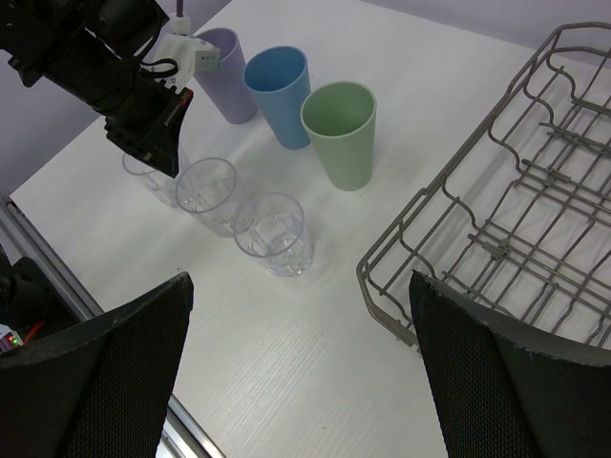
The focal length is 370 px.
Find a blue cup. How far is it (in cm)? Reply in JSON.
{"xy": [277, 76], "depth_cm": 52.8}
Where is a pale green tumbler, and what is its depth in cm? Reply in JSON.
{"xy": [338, 112], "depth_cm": 47.0}
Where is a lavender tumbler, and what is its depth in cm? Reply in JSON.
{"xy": [223, 86], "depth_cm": 54.5}
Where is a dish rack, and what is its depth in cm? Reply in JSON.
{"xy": [510, 226], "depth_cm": 44.3}
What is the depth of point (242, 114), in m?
0.608
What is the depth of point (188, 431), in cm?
41.9
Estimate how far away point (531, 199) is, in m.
0.452
